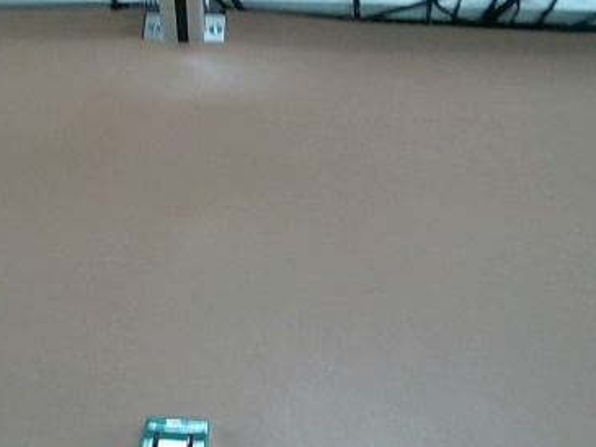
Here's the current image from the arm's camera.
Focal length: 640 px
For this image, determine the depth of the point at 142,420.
About 0.435 meters.
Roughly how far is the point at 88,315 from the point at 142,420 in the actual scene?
About 0.090 meters.
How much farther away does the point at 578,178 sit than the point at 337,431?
About 0.128 meters.
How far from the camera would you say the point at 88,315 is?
About 0.466 meters.
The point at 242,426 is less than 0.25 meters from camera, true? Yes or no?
No.
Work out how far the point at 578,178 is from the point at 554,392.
About 0.195 meters.
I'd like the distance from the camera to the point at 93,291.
About 0.475 meters.
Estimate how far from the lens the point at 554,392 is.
About 0.481 meters.
